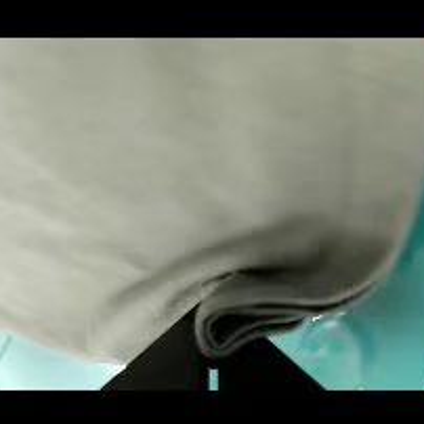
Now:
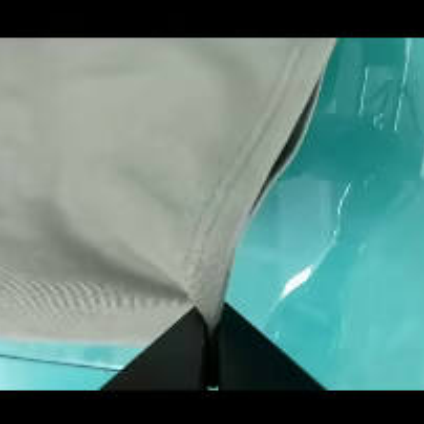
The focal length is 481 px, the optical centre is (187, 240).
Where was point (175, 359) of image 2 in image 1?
on the gripper
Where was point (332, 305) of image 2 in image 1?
out of view
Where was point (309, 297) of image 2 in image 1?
out of view
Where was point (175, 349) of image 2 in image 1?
on the gripper
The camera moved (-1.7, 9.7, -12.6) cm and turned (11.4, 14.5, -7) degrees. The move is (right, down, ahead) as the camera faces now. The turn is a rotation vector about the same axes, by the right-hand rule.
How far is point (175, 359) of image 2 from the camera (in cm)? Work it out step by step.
Same point in image 1: it moves with the camera, so can't triangulate
Depth ≈ 11.8 cm
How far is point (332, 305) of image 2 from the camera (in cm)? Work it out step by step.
Same point in image 1: out of view, so can't triangulate
Depth ≈ 28.3 cm
